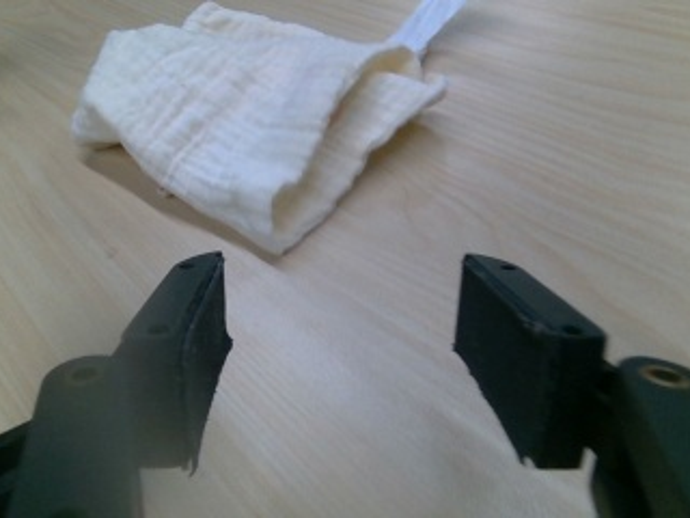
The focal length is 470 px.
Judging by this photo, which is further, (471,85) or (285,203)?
(471,85)

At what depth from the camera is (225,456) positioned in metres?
0.14

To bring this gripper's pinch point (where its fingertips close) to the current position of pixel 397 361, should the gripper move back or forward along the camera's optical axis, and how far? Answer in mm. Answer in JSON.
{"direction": "forward", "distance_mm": 44}

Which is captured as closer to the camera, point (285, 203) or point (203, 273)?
point (203, 273)

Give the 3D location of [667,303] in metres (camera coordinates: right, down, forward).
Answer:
(0.102, 0.014, 0.159)

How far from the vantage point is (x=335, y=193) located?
0.20 m

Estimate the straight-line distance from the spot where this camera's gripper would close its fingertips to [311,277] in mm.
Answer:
69

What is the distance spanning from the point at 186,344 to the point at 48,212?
0.670ft

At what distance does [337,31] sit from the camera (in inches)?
11.19

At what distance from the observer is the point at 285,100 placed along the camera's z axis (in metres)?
0.20

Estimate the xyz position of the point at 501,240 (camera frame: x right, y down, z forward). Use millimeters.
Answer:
(57, -7, 180)

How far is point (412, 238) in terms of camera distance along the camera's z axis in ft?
0.61

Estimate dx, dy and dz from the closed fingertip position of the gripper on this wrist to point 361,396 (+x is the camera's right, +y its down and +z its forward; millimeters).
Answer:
(7, 37, 38)

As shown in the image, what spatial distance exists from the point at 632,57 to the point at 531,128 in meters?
0.07

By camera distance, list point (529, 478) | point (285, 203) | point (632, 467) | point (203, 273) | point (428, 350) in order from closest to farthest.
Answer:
point (632, 467)
point (203, 273)
point (529, 478)
point (428, 350)
point (285, 203)

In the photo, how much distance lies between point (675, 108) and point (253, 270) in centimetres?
18.8

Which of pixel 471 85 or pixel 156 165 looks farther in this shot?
pixel 471 85

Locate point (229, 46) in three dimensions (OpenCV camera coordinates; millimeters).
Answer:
(-57, -104, 223)

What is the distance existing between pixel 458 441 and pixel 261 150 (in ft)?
0.43

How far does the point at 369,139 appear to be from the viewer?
0.20 m

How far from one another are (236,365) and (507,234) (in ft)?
0.36

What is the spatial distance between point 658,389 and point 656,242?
0.413ft

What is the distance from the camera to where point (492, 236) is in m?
0.18

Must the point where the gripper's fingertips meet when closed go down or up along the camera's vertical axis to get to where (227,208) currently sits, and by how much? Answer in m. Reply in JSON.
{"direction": "up", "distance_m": 0.027}

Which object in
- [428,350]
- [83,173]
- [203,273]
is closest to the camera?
[203,273]

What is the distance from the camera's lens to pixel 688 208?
17.9cm

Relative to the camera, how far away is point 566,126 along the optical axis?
21.1 centimetres
